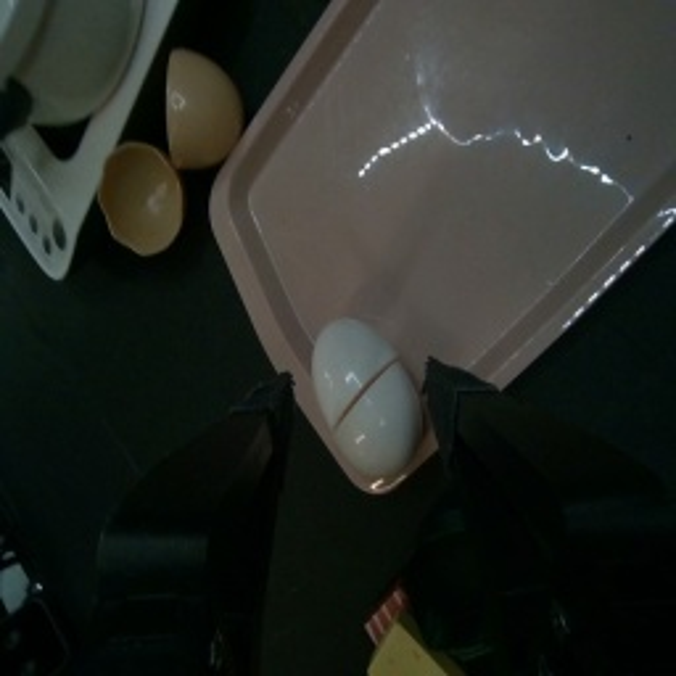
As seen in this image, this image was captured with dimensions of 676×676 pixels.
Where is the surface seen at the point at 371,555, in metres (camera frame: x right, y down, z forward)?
(0.014, 0.077, 0.193)

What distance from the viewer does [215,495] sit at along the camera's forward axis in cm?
7.9

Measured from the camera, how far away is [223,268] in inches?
8.77

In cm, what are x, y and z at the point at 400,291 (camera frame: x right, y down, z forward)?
(2.7, -1.5, 18.7)

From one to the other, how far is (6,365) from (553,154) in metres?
0.349

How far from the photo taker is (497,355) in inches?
6.71

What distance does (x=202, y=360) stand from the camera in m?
0.228

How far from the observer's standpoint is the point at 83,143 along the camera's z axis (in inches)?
8.61

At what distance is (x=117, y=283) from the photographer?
0.251m

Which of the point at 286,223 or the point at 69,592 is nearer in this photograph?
the point at 286,223

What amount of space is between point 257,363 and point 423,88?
127 millimetres

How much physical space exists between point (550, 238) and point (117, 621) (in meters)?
0.169

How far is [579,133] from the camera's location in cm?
16.2

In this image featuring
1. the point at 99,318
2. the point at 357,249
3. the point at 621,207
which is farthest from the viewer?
the point at 99,318

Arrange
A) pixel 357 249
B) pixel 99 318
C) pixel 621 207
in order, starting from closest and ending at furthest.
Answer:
pixel 621 207 → pixel 357 249 → pixel 99 318

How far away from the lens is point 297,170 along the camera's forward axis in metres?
0.207

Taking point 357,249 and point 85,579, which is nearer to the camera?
point 357,249

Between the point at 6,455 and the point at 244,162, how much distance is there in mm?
240

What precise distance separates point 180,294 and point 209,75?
0.090 m

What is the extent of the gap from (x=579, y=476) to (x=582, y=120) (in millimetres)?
130

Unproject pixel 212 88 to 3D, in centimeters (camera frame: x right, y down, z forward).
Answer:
(-5.9, -8.6, 19.0)

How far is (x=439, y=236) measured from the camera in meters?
0.181

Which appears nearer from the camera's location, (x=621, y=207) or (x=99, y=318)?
(x=621, y=207)
